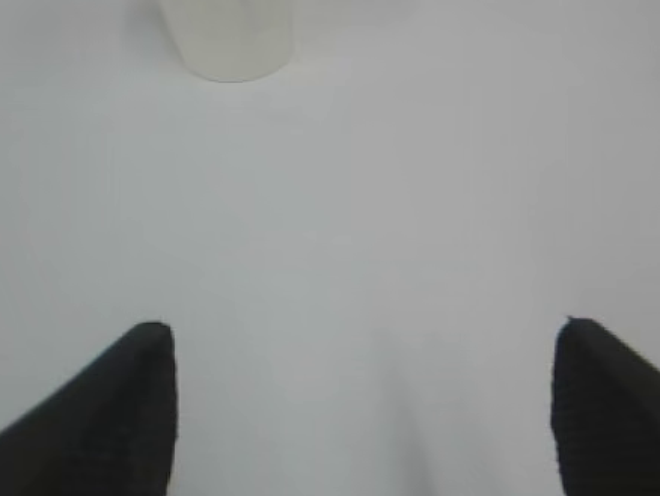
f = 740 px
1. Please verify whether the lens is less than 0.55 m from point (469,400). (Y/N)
Y
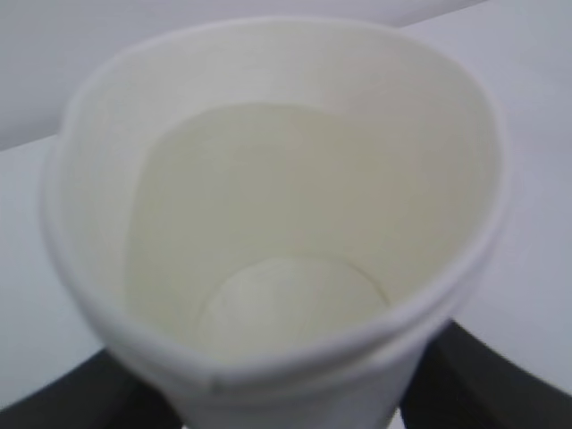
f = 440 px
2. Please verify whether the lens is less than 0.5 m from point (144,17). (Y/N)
Y
